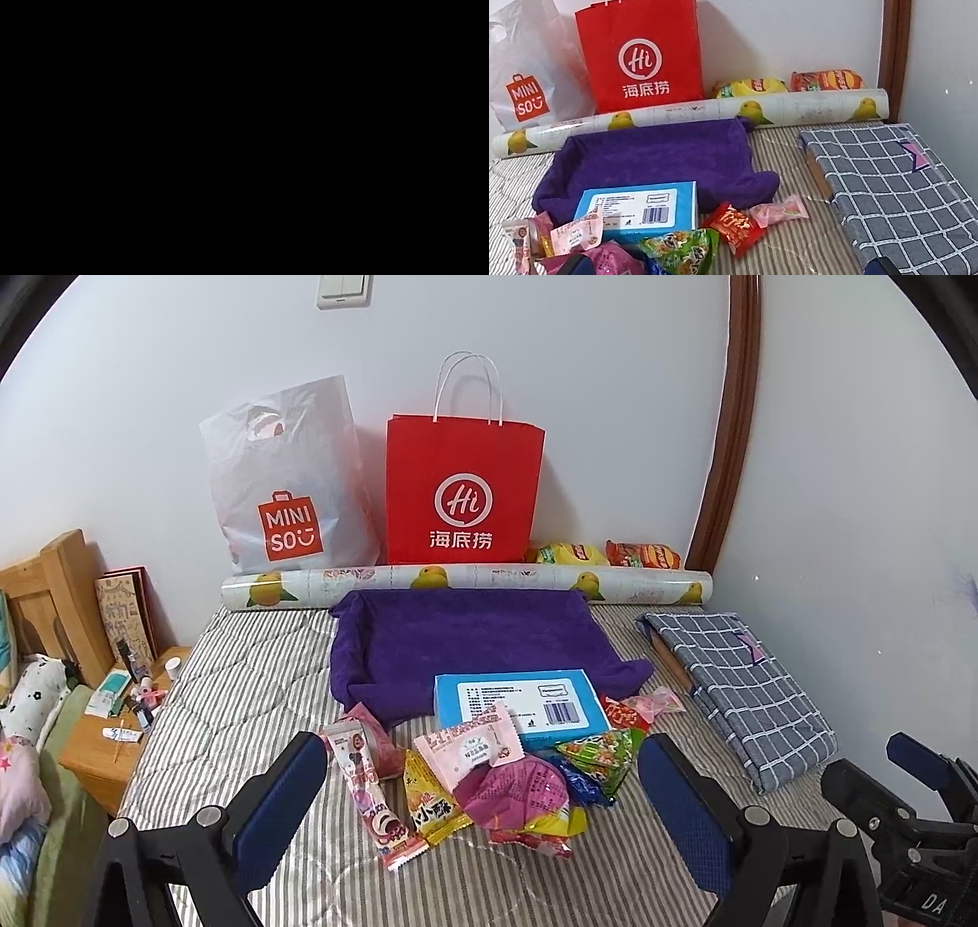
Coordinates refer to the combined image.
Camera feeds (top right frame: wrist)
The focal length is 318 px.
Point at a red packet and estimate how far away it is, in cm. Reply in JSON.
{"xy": [733, 226], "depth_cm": 39.2}
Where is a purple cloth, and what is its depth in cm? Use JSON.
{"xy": [651, 161], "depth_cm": 55.5}
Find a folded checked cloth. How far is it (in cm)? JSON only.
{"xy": [898, 191], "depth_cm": 41.9}
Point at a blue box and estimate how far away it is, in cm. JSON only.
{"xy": [638, 210], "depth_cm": 36.8}
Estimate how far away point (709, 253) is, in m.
0.333
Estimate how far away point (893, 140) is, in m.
0.516
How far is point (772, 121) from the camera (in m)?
0.615
